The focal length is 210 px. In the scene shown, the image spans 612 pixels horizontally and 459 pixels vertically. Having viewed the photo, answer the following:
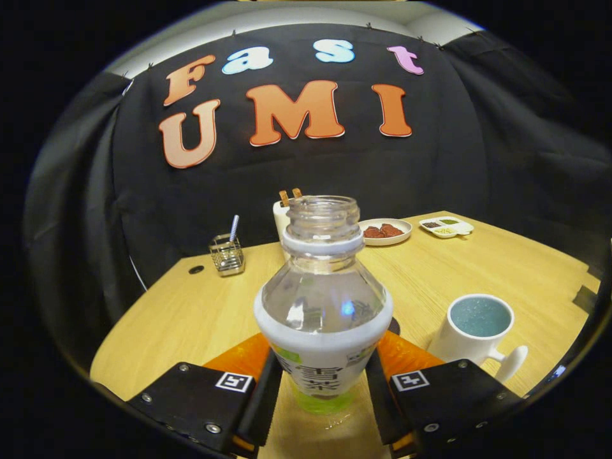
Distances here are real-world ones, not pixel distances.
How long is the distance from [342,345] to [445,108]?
116.3 centimetres

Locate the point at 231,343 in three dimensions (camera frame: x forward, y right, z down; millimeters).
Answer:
(249, -115, 189)

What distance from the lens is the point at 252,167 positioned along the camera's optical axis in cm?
66.9

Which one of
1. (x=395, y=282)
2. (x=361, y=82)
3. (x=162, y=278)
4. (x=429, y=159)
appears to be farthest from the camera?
(x=429, y=159)

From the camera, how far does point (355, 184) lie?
725mm

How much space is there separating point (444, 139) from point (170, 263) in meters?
1.335

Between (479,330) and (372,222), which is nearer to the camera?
(479,330)

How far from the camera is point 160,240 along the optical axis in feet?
2.253

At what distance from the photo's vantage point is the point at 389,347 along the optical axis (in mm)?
94

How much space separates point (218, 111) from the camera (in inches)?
23.45

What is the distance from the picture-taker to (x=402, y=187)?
0.754 meters

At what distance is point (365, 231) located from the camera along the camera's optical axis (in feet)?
1.888

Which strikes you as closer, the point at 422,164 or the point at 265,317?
the point at 265,317

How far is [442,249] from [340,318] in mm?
467

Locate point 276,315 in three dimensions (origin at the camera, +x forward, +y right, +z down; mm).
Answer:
(78, -13, 40)

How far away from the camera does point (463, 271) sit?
0.321 metres

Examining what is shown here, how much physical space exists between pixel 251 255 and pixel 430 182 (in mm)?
786

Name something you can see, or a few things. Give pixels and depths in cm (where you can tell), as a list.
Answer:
- white mug (479, 335)
- white container (282, 216)
- small divided dish (445, 226): 53.6 cm
- wooden table (180, 319): 30.7 cm
- uncapped clear bottle (323, 300)
- coaster (394, 326): 23.9 cm
